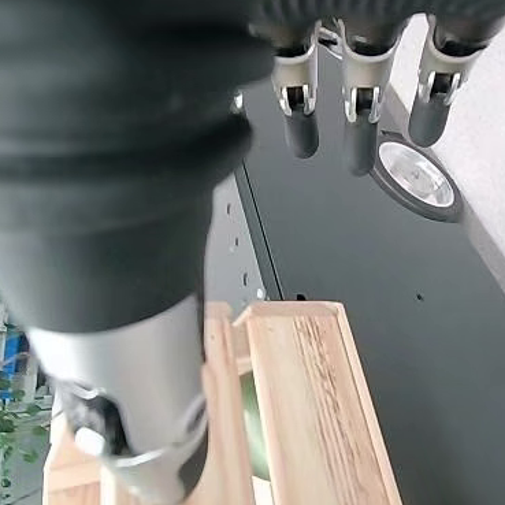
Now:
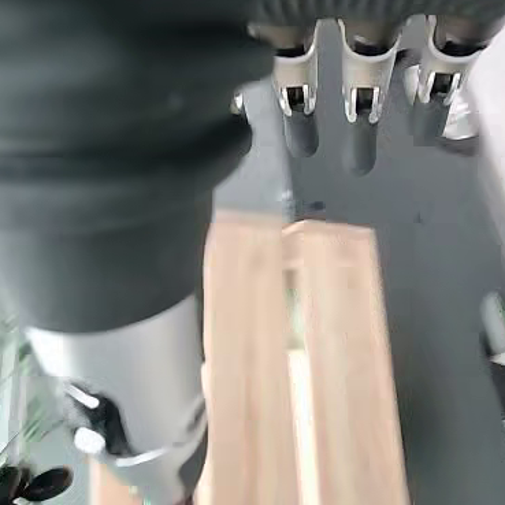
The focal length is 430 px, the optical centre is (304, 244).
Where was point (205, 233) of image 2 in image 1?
on the gripper
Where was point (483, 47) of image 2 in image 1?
on the gripper
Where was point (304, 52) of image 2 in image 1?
on the gripper
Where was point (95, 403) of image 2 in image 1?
on the gripper
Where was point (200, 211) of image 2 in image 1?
on the gripper
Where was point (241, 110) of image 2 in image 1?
on the gripper
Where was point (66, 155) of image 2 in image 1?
on the gripper
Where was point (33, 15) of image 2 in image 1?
on the gripper
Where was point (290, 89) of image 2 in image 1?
on the gripper
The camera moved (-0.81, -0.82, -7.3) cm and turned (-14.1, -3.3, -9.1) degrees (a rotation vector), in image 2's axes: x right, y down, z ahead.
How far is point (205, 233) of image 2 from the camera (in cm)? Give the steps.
In image 1: it moves with the camera, so can't triangulate
Depth ~ 6.7 cm
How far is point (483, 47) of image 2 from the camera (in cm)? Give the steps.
In image 1: it moves with the camera, so can't triangulate
Depth ~ 12.5 cm
